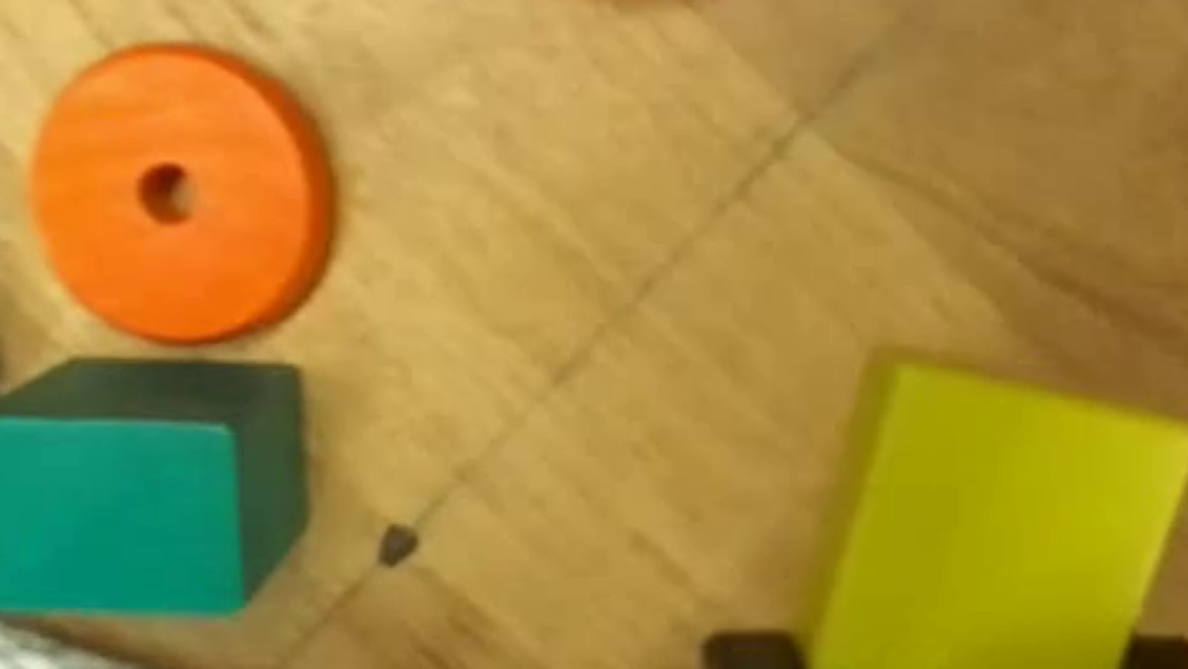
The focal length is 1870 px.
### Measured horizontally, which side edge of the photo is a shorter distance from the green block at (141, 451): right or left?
Left.

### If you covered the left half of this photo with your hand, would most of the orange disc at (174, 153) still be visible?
No.

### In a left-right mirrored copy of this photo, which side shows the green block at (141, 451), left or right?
Right.

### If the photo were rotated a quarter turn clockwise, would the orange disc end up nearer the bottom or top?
Top.

